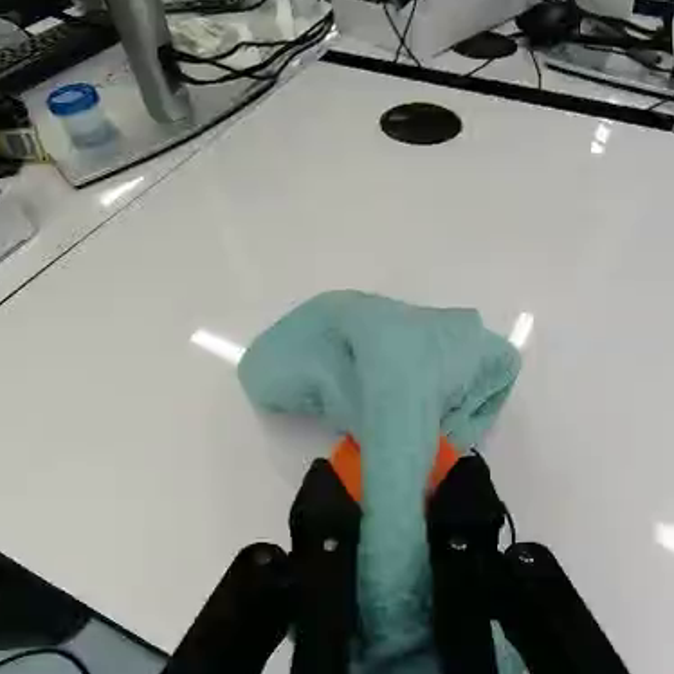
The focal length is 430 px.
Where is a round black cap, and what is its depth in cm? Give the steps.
Pixel: (418, 121)
Edge pixels: (379, 124), (462, 124)
Span in the image = 462 − 379 = 83 px
Real span ≈ 9.0 cm
Depth = focal length × real span / span in the image = 430 × 9.0 / 83 = 46.6 cm
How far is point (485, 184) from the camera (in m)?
0.402
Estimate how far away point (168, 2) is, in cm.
77.6
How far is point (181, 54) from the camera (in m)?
0.502
